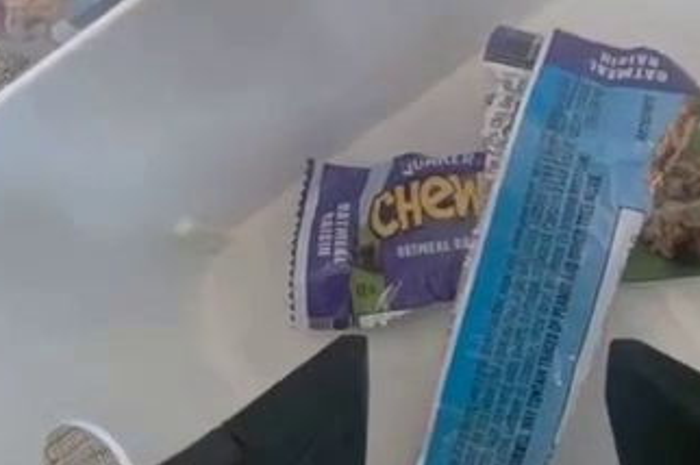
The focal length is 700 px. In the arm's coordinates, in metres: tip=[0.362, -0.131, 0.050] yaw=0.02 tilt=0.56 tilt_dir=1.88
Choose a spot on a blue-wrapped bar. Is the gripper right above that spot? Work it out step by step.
Blue-wrapped bar: at (520, 290)
Going straight down, the gripper lands at: (496, 389)
Offset right in the picture ≈ 0.005 m
Offset up in the picture ≈ 0.018 m
Picture right, in the arm's axes = (cos(yaw), sin(yaw)) = (cos(0.02), sin(0.02)) = (1.000, 0.020)
Picture up, in the arm's axes = (-sin(yaw), cos(yaw)) = (-0.020, 1.000)
Move = offset right * picture right + offset up * picture up = 0.005 * (1.000, 0.020) + 0.018 * (-0.020, 1.000) = (0.005, 0.018) m
Goal = tip + move = (0.362, -0.131) + (0.005, 0.018) = (0.367, -0.113) m
Length of the move = sqrt(0.005^2 + 0.018^2) = 0.019 m
Lined up (within 0.02 m)? 0.019 < 0.02, so yes
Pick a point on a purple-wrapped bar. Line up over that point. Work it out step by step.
Purple-wrapped bar: at (388, 233)
Going straight down, the gripper lands at: (496, 389)
Offset right in the picture ≈ -0.024 m
Offset up in the picture ≈ 0.033 m
Picture right, in the arm's axes = (cos(yaw), sin(yaw)) = (cos(0.02), sin(0.02)) = (1.000, 0.020)
Picture up, in the arm's axes = (-sin(yaw), cos(yaw)) = (-0.020, 1.000)
Move = offset right * picture right + offset up * picture up = -0.024 * (1.000, 0.020) + 0.033 * (-0.020, 1.000) = (-0.025, 0.033) m
Goal = tip + move = (0.362, -0.131) + (-0.025, 0.033) = (0.337, -0.098) m
Length of the move = sqrt((-0.025)^2 + 0.033^2) = 0.041 m
Lined up before the move (within 0.02 m)? 0.041 >= 0.02, so no
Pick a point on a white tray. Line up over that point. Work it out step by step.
White tray: at (53, 181)
Going straight down, the gripper lands at: (496, 389)
Offset right in the picture ≈ -0.072 m
Offset up in the picture ≈ 0.034 m
Picture right, in the arm's axes = (cos(yaw), sin(yaw)) = (cos(0.02), sin(0.02)) = (1.000, 0.020)
Picture up, in the arm's axes = (-sin(yaw), cos(yaw)) = (-0.020, 1.000)
Move = offset right * picture right + offset up * picture up = -0.072 * (1.000, 0.020) + 0.034 * (-0.020, 1.000) = (-0.073, 0.033) m
Goal = tip + move = (0.362, -0.131) + (-0.073, 0.033) = (0.289, -0.098) m
Length of the move = sqrt((-0.073)^2 + 0.033^2) = 0.080 m
Lined up before the move (within 0.02 m)? 0.080 >= 0.02, so no
